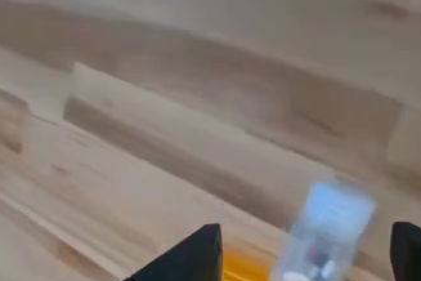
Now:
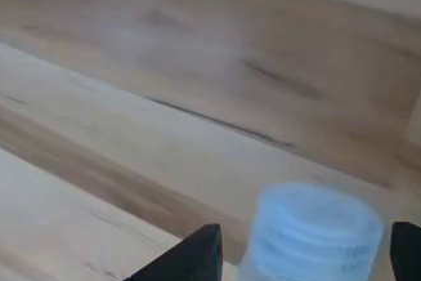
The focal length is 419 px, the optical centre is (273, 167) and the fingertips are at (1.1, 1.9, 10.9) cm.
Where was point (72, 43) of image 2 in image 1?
[196, 94]
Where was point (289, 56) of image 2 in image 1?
[323, 111]
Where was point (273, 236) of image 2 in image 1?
[311, 210]
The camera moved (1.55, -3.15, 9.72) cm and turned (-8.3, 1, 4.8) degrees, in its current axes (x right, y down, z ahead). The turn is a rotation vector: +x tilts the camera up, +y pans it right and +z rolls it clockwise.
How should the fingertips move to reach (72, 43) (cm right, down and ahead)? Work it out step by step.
In image 1: (196, 94)
Lens distortion: small
Corrected for the turn = (196, 94) rotated by (8.3, -1, -4.8) degrees = (177, 36)
Disparity in x = 177 - 72 = 105 px
Pixels from centre = 177 - 273 = -96 px
Depth = (focal length · move right - pixels from centre · move ahead) / disparity = (419 · 1.55 - (-96) · 9.72) / 105 = (649.45 - (-933.12)) / 105 = 1582.57 / 105 = 15.1 cm
Right of the camera = (x - centre x) · depth / focal length = (72 - 273) · 15.1 / 419 = -7.2 cm
Down from the camera = (y - centre y) · depth / focal length = (43 - 167) · 15.1 / 419 = -4.5 cm
From the fingertips = (right, down, depth) - fingertips = (-7.2, -4.5, 15.1) - (1.1, 1.9, 10.9) = (-8.3, -6.4, 4.2) cm
Is that point where the fingertips would close? no
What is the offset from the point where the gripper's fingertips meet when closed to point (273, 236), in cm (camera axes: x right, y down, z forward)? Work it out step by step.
In image 1: (311, 210)
Lens distortion: small
Corrected for the turn = (311, 210) rotated by (8.3, -1, -4.8) degrees = (304, 146)
Disparity in y = 146 - 236 = -90 px
Pixels from centre = 146 - 167 = -21 px
Depth = (focal length · move down - pixels from centre · move ahead) / disparity = (419 · (-3.15) - (-21) · 9.72) / (-90) = (-1319.85 - (-204.12)) / (-90) = -1115.73 / (-90) = 12.4 cm
Right of the camera = (x - centre x) · depth / focal length = (273 - 273) · 12.4 / 419 = 0.0 cm
Down from the camera = (y - centre y) · depth / focal length = (236 - 167) · 12.4 / 419 = 2.0 cm
From the fingertips = (right, down, depth) - fingertips = (0.0, 2.0, 12.4) - (1.1, 1.9, 10.9) = (-1.1, 0.1, 1.5) cm
Is that point where the fingertips would close? maybe
